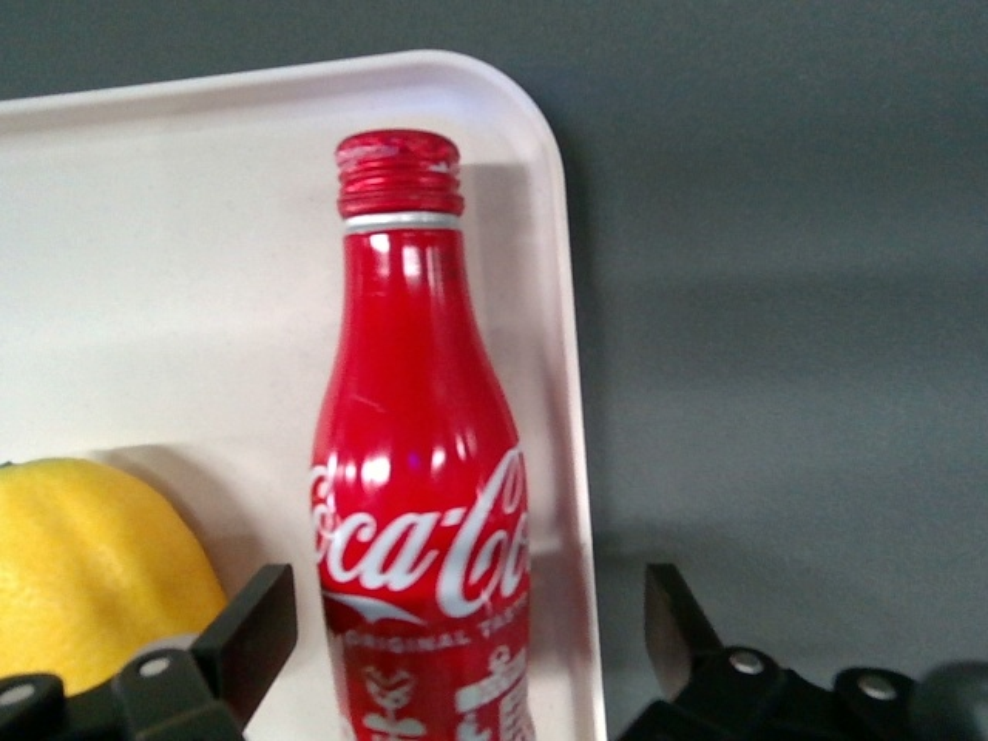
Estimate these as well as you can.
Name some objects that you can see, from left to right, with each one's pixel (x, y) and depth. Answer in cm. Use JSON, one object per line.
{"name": "yellow lemon", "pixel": [96, 567], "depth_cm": 14.0}
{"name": "white tray", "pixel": [170, 253], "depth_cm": 17.0}
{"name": "red Coca-Cola bottle", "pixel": [419, 491], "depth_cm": 12.1}

